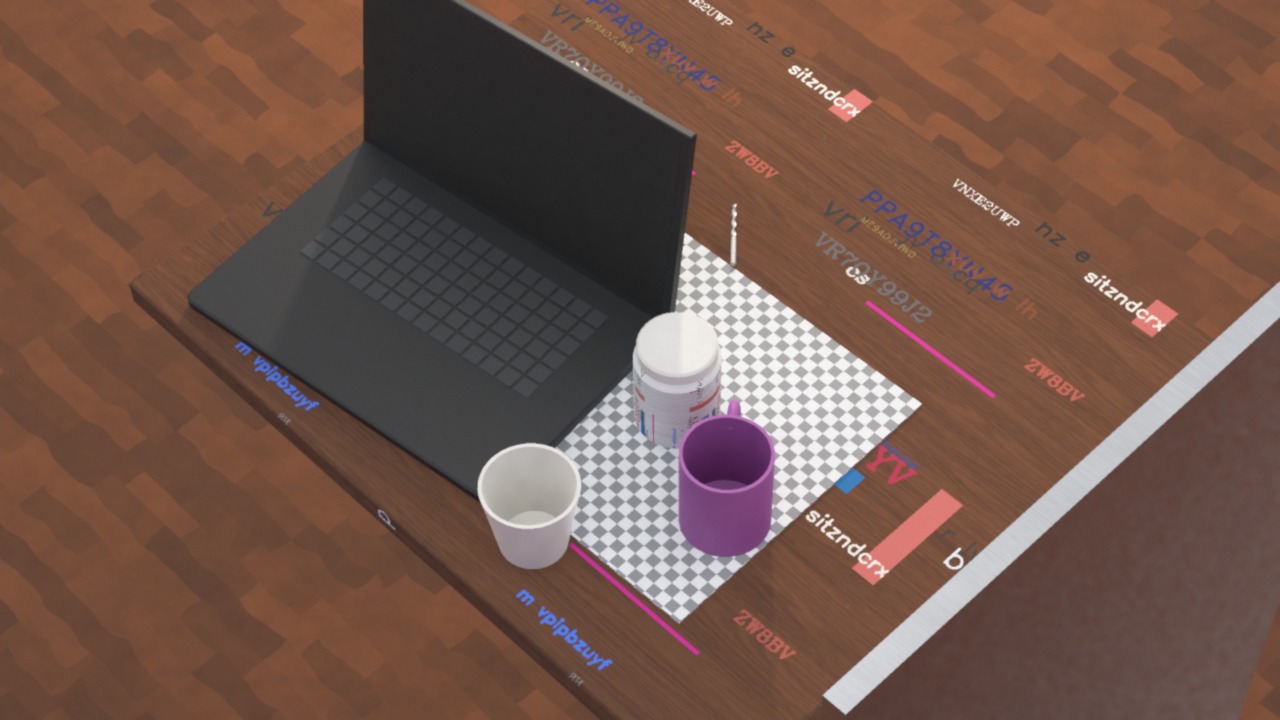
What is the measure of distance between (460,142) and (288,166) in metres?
1.148

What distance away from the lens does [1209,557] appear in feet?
6.792

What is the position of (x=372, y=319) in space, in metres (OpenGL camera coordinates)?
(-0.232, 0.035, -2.190)

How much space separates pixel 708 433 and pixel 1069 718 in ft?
1.224

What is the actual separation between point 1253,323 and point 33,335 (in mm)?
1809

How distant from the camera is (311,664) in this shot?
2.866 metres

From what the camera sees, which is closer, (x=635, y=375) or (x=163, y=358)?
(x=635, y=375)

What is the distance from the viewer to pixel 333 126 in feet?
11.062

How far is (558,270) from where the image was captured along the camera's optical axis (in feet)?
7.287

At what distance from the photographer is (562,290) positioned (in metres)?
2.206

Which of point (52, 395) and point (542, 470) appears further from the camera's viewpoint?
point (52, 395)

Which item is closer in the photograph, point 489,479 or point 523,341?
point 489,479

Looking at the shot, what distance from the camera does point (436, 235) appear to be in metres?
2.246

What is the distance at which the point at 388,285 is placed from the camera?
7.255 ft

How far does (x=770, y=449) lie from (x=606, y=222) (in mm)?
275

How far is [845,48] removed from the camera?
3.451 m

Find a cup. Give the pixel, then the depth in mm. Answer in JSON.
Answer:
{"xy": [530, 502], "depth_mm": 2069}

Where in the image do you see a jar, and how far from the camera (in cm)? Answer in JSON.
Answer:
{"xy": [675, 376], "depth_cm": 203.6}

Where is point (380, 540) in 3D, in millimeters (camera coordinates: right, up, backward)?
(-306, -213, -2968)
